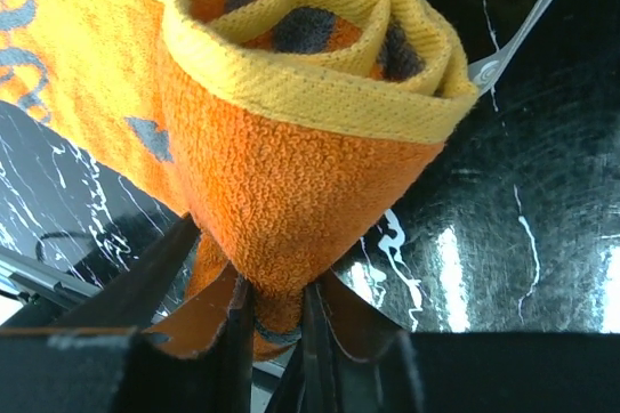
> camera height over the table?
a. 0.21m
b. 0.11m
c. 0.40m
b.
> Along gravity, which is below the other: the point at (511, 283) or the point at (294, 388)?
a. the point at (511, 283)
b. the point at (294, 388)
a.
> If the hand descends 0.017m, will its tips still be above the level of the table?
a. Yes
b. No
a.
